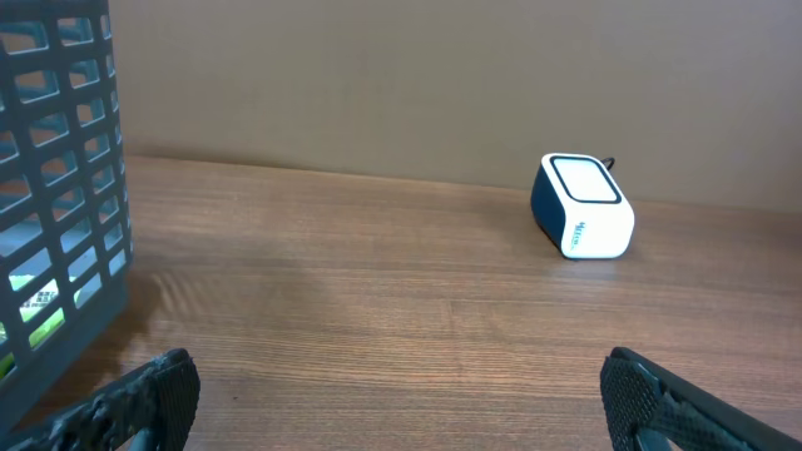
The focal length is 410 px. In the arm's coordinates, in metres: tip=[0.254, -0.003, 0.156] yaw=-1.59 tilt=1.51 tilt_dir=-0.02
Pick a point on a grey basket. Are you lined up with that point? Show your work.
Grey basket: at (65, 223)
Where the gripper would land, going straight down: below the picture
Gap right in the picture ≈ -0.203 m
Gap up in the picture ≈ 0.151 m
Picture right, in the arm's axes = (cos(yaw), sin(yaw)) = (cos(-1.59), sin(-1.59)) = (-0.019, -1.000)
Picture up, in the arm's axes = (-sin(yaw), cos(yaw)) = (1.000, -0.019)
Move = gap right × picture right + gap up × picture up = -0.203 × (-0.019, -1.000) + 0.151 × (1.000, -0.019) = (0.155, 0.200) m
New position = tip + move = (0.254, -0.003) + (0.155, 0.200) = (0.409, 0.197) m
Length of the move = √(0.155² + 0.200²) = 0.253 m
Lined up (within 0.02 m)? 0.253 ≥ 0.02, so no
